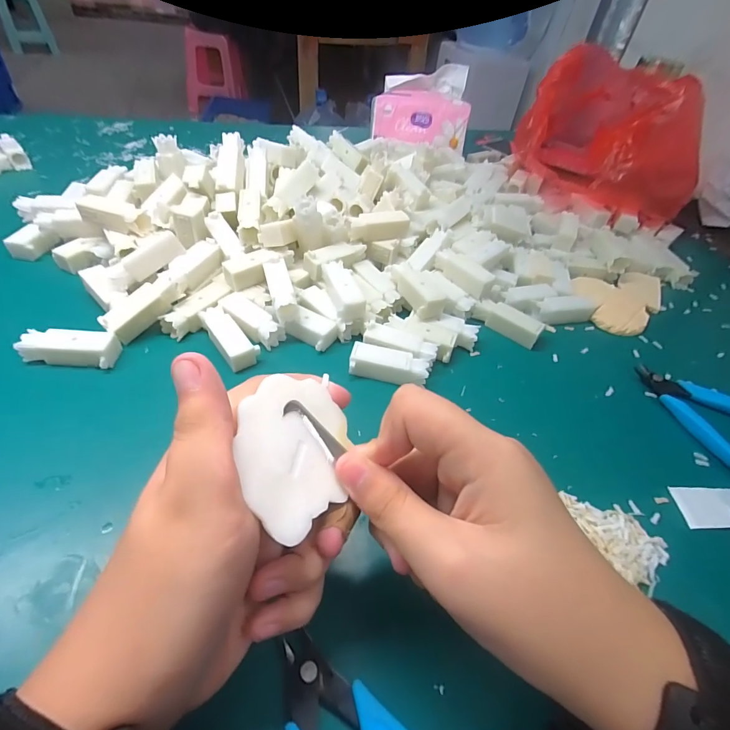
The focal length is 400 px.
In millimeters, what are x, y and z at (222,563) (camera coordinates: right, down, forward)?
(-45, 63, 125)

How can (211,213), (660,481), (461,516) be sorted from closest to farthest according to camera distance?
(461,516), (660,481), (211,213)

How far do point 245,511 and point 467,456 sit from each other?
8.0 cm

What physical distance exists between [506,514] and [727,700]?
0.080 m

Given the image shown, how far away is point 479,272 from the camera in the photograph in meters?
0.371

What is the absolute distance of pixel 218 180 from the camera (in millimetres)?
375

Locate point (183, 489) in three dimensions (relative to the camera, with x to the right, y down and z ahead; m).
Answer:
(-0.058, 0.040, 0.127)

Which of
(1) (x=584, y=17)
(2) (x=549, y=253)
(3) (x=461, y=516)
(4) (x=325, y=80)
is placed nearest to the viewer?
(3) (x=461, y=516)

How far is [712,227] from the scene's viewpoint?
547 mm

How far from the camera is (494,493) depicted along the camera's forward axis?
0.139m

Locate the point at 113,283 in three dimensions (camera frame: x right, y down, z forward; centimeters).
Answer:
(-20.8, -6.7, 32.7)

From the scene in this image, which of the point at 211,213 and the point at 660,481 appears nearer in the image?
the point at 660,481

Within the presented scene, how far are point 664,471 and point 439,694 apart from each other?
0.730 ft

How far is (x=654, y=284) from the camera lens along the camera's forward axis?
442 mm

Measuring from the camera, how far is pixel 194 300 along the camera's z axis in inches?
13.13

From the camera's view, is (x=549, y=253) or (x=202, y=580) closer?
(x=202, y=580)

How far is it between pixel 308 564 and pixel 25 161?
0.626 metres

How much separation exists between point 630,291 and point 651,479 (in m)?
0.237

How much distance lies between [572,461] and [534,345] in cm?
11.7

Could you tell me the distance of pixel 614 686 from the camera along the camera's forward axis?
120mm

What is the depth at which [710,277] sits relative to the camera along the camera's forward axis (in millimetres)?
475

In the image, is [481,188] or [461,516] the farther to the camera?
[481,188]

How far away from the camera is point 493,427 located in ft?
0.975
